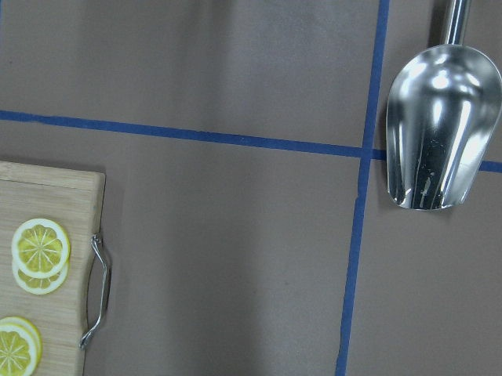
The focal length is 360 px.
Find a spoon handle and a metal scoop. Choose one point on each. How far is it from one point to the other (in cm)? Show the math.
Spoon handle: pixel (457, 13), depth ≈ 31.1 cm
Metal scoop: pixel (445, 97), depth ≈ 31.5 cm
Gap across the image ≈ 7.2 cm
Depth gap = 31.5 - 31.1 = 0.4 cm
Straight-line distance = √(gap across the image² + depth gap²) = √(7.2² + 0.4²) = 7.2 cm
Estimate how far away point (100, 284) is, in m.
0.373
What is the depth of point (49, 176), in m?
0.363
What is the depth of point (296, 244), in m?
0.362
